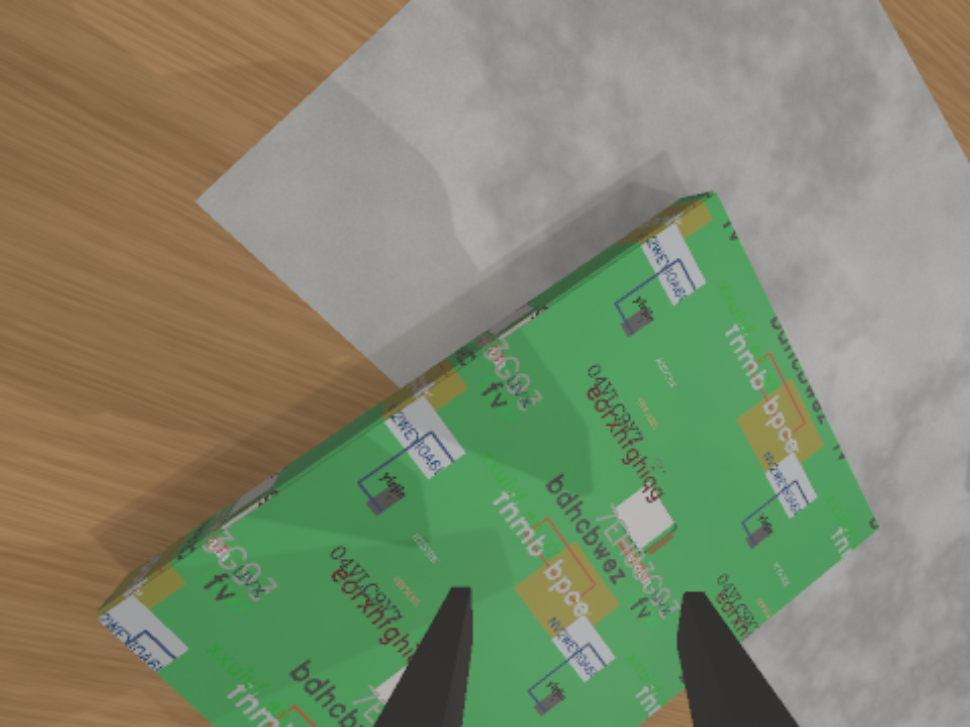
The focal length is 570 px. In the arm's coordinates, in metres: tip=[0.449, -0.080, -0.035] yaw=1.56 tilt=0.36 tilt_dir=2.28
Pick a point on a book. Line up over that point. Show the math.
Book: at (528, 505)
Spot straight below the gripper: (543, 554)
Gap right in the picture ≈ -0.004 m
Gap up in the picture ≈ 0.017 m
Picture right, in the arm's axes = (cos(yaw), sin(yaw)) = (cos(1.56), sin(1.56)) = (0.011, 1.000)
Picture up, in the arm's axes = (-sin(yaw), cos(yaw)) = (-1.000, 0.011)
Move = gap right × picture right + gap up × picture up = -0.004 × (0.011, 1.000) + 0.017 × (-1.000, 0.011) = (-0.017, -0.004) m
New position = tip + move = (0.449, -0.080) + (-0.017, -0.004) = (0.432, -0.084) m
Distance to move = √((-0.017)² + (-0.004)²) = 0.017 m
Already lined up (within 0.02 m)? 0.017 < 0.02, so yes
